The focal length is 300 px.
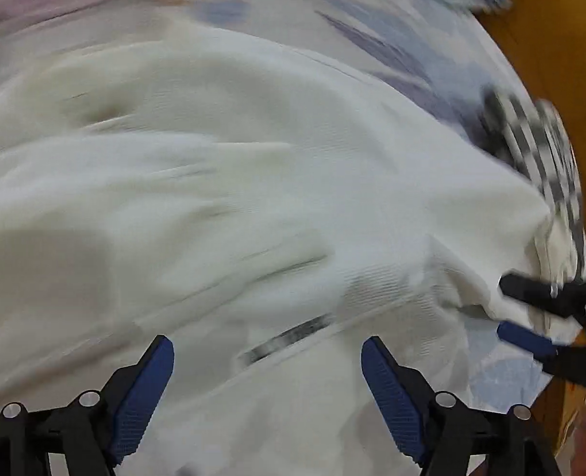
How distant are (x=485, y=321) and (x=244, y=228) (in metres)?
0.298

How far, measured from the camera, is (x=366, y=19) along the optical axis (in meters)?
0.342

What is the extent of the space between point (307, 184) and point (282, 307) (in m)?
0.086

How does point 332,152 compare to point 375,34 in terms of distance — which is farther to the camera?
point 375,34

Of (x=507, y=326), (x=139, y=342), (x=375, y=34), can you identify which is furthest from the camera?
(x=375, y=34)

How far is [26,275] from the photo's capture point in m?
0.125

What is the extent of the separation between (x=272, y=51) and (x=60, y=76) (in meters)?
0.174

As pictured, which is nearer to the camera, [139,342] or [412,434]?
[412,434]

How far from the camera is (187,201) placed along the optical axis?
0.576ft

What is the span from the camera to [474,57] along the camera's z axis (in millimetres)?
450

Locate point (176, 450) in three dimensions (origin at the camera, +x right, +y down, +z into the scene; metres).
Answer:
(-0.072, 0.135, 0.142)

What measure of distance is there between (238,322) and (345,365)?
8.3cm

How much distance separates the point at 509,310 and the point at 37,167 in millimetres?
451

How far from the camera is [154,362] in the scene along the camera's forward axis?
8.4 centimetres

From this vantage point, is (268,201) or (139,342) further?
(268,201)

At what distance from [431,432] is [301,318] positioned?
13.1 centimetres

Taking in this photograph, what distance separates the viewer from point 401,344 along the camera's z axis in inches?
8.16

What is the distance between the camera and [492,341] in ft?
0.946

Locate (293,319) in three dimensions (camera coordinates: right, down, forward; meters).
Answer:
(0.001, 0.052, 0.184)

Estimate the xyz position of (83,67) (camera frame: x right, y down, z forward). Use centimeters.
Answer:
(-15.7, -13.9, 15.8)

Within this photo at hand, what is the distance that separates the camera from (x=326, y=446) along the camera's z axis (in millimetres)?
171

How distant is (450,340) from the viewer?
220mm

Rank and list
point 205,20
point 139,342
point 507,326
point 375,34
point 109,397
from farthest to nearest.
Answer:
point 375,34
point 205,20
point 507,326
point 139,342
point 109,397
